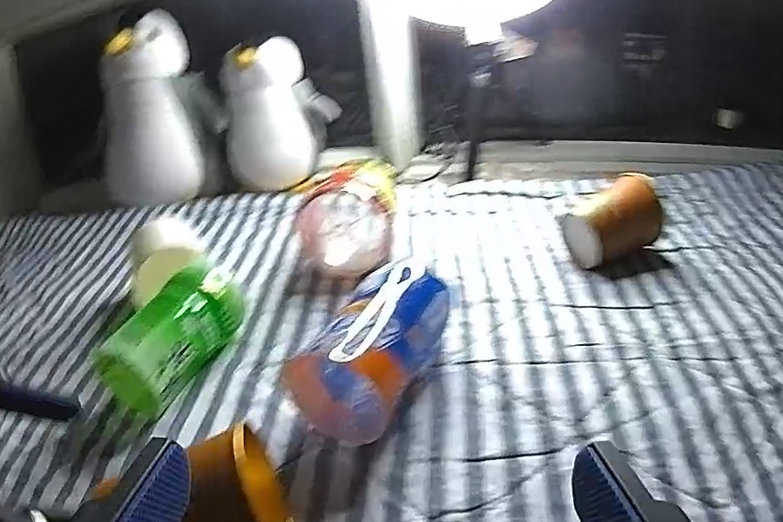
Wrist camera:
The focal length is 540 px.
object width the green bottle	6 cm
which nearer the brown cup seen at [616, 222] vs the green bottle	the green bottle
